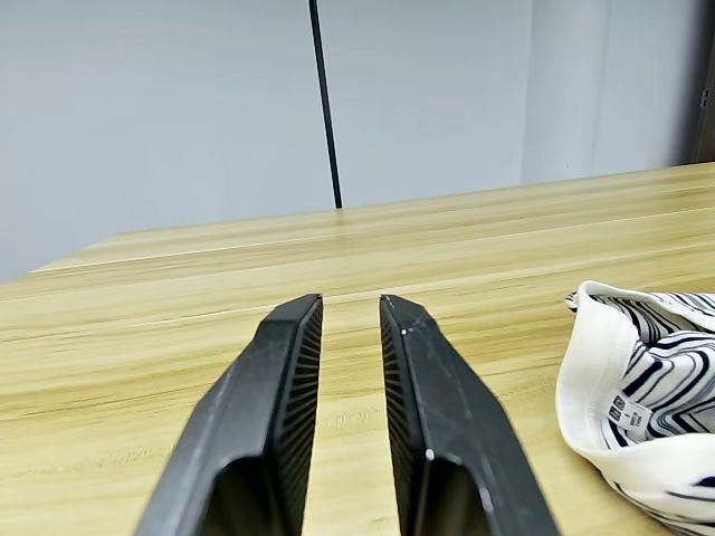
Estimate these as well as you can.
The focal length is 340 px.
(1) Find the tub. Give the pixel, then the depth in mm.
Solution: I can't see the tub here.
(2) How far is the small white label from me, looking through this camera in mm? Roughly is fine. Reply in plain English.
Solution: It's about 144 millimeters away.
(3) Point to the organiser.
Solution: I can't find the organiser in this picture.
